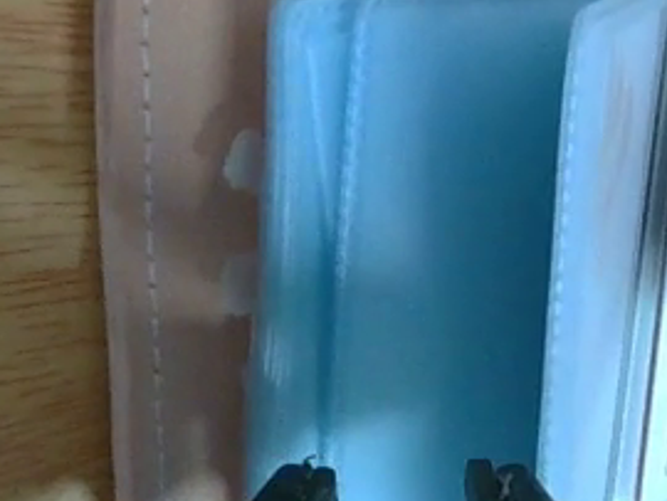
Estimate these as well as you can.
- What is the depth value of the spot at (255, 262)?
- 10.6 centimetres
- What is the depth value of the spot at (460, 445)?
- 11.8 centimetres
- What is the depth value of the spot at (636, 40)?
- 11.7 centimetres
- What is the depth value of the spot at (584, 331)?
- 12.1 centimetres
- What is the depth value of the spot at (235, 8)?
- 9.3 centimetres
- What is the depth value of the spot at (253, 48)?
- 9.6 centimetres
